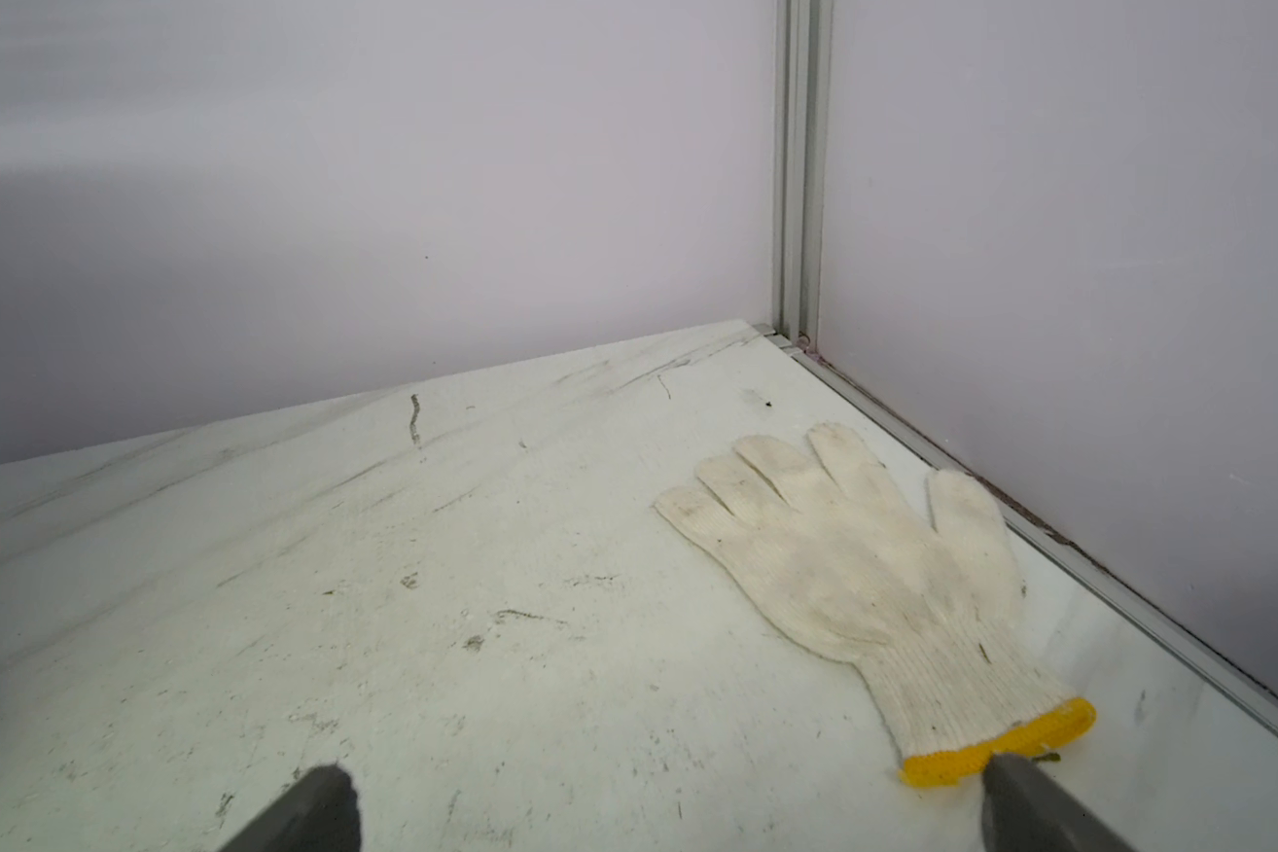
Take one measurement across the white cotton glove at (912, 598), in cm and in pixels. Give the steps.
Actual size: about 20.7 cm
Opposite edges: (762, 435), (1050, 749)
Apparent size = sqrt((1050 - 762)^2 + (749 - 435)^2) = 426 px
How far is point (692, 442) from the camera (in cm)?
40.6
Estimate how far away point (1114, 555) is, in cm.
35.2
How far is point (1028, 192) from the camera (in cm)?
35.8
